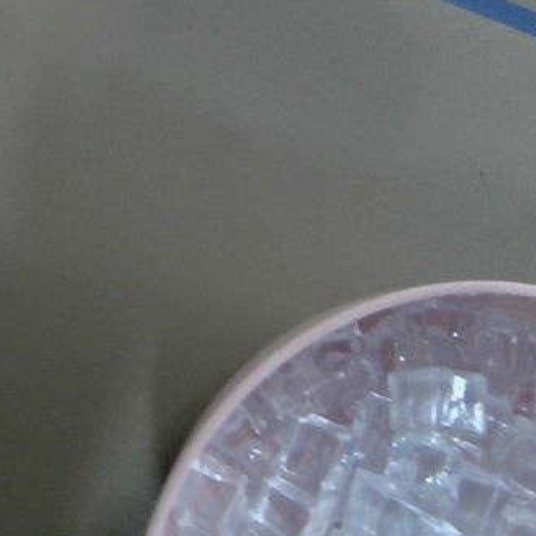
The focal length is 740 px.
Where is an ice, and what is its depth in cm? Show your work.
Pixel: (432, 399)
Edge pixels: (392, 398), (484, 402)
Apparent span = sqrt((484 - 392)^2 + (402 - 398)^2) = 92 px
Physical span: about 2.9 cm
Depth = focal length * physical span / apparent span = 740 * 2.9 / 92 = 23.3 cm
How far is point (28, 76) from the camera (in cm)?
30.8
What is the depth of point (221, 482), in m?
0.26
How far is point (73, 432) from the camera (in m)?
0.31
